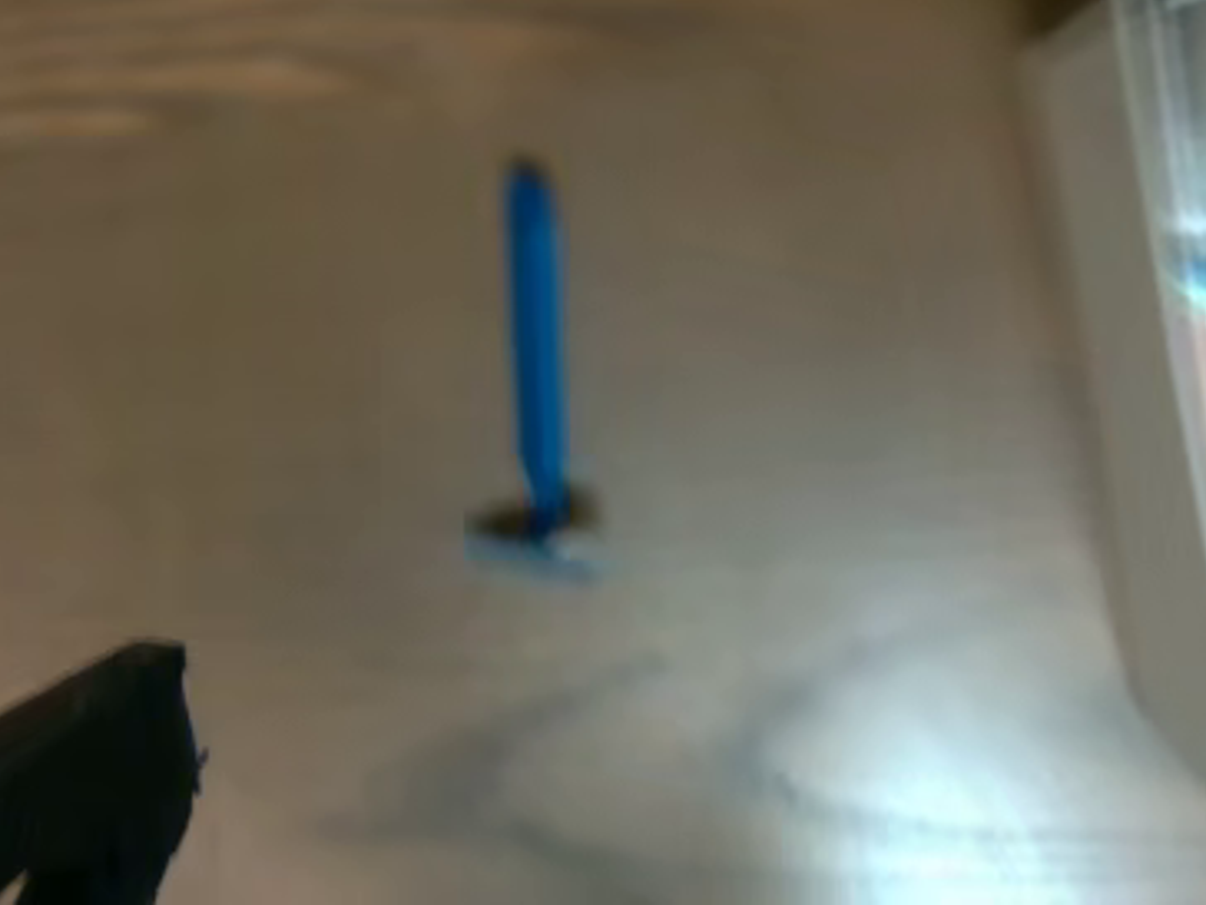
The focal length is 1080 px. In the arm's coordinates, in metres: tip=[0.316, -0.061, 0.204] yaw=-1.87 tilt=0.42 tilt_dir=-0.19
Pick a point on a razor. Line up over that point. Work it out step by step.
Razor: at (535, 359)
Spot straight below the gripper: (719, 398)
Error right in the picture ≈ -0.054 m
Error up in the picture ≈ 0.010 m
Picture right, in the arm's axes = (cos(yaw), sin(yaw)) = (cos(-1.87), sin(-1.87)) = (-0.295, -0.956)
Picture up, in the arm's axes = (-sin(yaw), cos(yaw)) = (0.956, -0.295)
Move = error right · picture right + error up · picture up = -0.054 · (-0.295, -0.956) + 0.010 · (0.956, -0.295) = (0.025, 0.049) m
Goal = tip + move = (0.316, -0.061) + (0.025, 0.049) = (0.341, -0.012) m
Distance to move = √(0.025² + 0.049²) = 0.055 m
Already lined up (within 0.02 m)? 0.055 ≥ 0.02, so no
